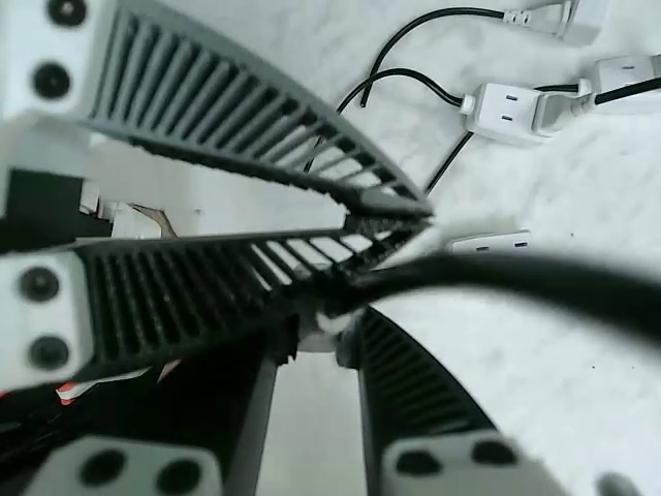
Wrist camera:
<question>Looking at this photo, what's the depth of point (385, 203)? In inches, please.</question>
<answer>Approx. 3.6 in.</answer>
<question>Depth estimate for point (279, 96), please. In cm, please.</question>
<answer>Approx. 8.4 cm.</answer>
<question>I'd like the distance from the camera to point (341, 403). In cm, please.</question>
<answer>Approx. 27.0 cm.</answer>
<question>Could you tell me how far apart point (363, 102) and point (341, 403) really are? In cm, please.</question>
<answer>Approx. 18.8 cm.</answer>
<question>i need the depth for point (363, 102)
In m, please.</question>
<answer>Approx. 0.304 m.</answer>
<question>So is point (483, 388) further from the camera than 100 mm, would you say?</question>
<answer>Yes.</answer>
